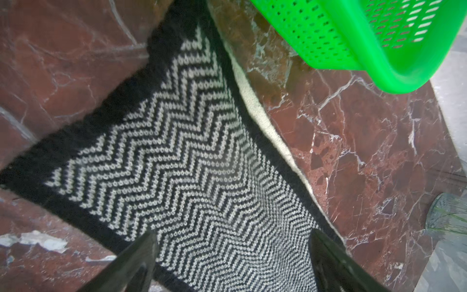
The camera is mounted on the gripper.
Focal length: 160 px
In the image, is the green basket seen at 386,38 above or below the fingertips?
In the image, the green basket seen at 386,38 is above the fingertips.
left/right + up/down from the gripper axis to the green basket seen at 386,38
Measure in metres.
It's 0.166 m to the right and 0.105 m up.
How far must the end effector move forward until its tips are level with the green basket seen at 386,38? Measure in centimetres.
Around 14.2 cm to go.
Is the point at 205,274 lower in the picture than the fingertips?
Yes.
